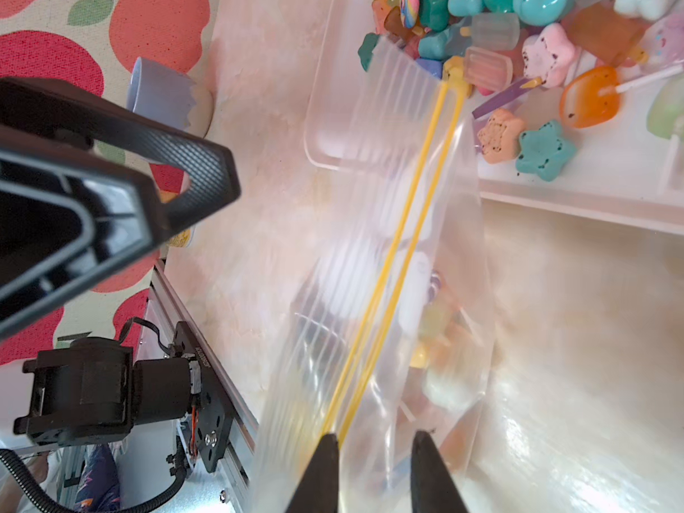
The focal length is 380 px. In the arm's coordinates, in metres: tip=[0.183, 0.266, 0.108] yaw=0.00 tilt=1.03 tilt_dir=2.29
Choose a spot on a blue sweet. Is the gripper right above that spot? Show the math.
Blue sweet: at (545, 155)
Spot straight below the gripper: (542, 411)
Error right in the picture ~ 0.018 m
Error up in the picture ~ 0.097 m
Picture right, in the arm's axes = (cos(yaw), sin(yaw)) = (cos(0.00), sin(0.00)) = (1.000, 0.000)
Picture up, in the arm's axes = (-sin(yaw), cos(yaw)) = (0.000, 1.000)
Move = error right * picture right + error up * picture up = 0.018 * (1.000, 0.000) + 0.097 * (0.000, 1.000) = (0.018, 0.097) m
Goal = tip + move = (0.183, 0.266) + (0.018, 0.097) = (0.201, 0.363) m
Length of the move = sqrt(0.018**2 + 0.097**2) = 0.099 m
Lined up (within 0.02 m)? 0.099 >= 0.02, so no
